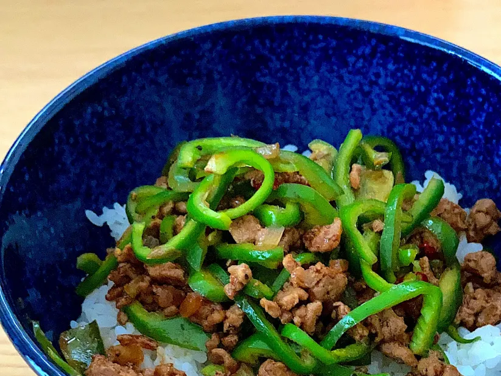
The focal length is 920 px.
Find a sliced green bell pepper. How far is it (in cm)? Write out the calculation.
Location: (392, 300)
Opposite edges: (323, 339), (441, 305)
Size in the image = √((441 − 323)² + (339 − 305)²) = 123 px
Physical size ≈ 3.4 cm
Depth = focal length × physical size ÷ size in the image = 920 × 3.4 ÷ 123 = 25.4 cm
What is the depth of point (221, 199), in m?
0.278
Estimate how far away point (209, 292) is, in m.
0.263
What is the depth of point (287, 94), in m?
0.320
